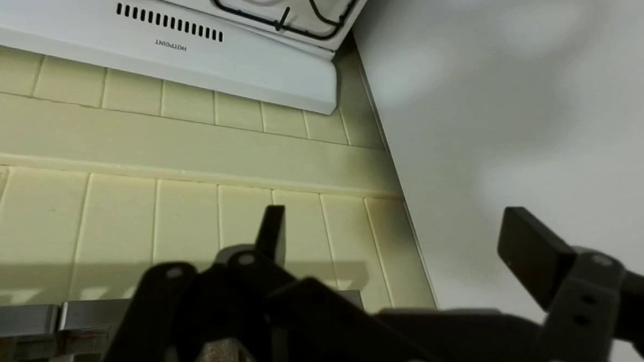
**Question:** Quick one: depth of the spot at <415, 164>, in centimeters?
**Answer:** roughly 63.9 cm

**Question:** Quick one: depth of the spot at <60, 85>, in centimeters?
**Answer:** roughly 55.5 cm

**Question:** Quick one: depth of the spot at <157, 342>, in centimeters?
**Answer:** roughly 8.3 cm

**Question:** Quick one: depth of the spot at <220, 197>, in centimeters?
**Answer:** roughly 57.1 cm

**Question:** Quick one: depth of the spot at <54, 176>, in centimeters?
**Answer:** roughly 49.0 cm

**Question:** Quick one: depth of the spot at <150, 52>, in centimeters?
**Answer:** roughly 59.5 cm

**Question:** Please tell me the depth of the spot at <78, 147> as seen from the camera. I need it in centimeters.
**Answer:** roughly 50.9 cm

